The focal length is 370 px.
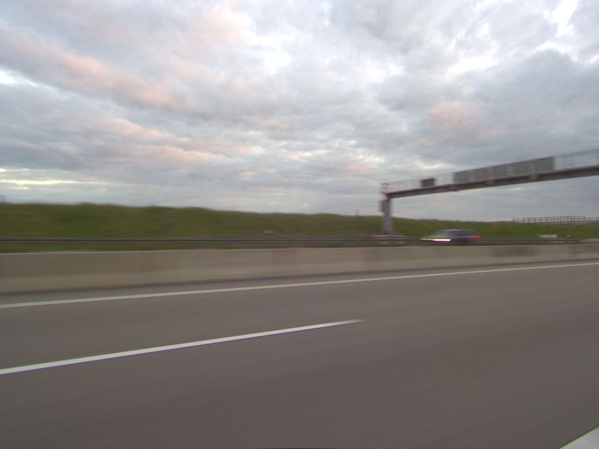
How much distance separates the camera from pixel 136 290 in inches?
327

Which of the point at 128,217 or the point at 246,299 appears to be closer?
the point at 246,299

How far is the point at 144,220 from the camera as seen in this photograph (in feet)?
102

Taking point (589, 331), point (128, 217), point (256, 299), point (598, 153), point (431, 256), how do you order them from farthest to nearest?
1. point (128, 217)
2. point (598, 153)
3. point (431, 256)
4. point (256, 299)
5. point (589, 331)

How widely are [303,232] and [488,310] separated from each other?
3080 cm

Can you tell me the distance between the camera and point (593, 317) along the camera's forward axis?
658cm

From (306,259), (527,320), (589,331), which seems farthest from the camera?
(306,259)

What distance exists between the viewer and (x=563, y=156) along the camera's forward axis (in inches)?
1036

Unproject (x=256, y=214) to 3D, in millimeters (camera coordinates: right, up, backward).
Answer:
(-4435, 1025, -38050)

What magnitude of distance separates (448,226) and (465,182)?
1958 centimetres

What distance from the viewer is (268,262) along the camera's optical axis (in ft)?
35.1

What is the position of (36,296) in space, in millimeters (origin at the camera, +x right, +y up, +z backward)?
(-5270, -1398, -7414)

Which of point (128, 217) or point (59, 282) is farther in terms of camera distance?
point (128, 217)

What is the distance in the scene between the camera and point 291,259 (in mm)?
11045

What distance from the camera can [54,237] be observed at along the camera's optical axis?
26248mm

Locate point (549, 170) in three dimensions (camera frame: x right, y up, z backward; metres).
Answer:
(17.75, 3.70, -26.13)

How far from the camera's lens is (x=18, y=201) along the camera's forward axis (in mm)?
28696

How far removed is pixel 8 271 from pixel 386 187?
37.7 m

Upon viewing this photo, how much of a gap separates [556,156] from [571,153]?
1073 mm

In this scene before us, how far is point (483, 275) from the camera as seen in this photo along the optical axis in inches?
487

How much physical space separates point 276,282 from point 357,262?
3.52m

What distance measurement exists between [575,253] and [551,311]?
16419 mm

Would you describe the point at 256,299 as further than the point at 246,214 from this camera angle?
No
